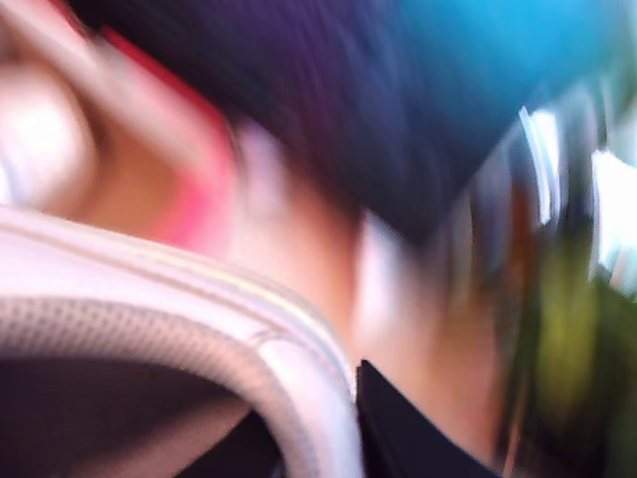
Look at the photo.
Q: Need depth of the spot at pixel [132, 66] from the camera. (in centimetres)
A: 39.8
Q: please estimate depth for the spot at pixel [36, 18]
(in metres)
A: 0.399
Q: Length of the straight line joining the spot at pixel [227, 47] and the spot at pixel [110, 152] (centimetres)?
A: 16.0
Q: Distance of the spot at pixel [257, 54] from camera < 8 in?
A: No
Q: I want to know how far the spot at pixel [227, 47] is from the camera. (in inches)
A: 14.1
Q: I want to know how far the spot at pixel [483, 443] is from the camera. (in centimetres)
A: 46.3
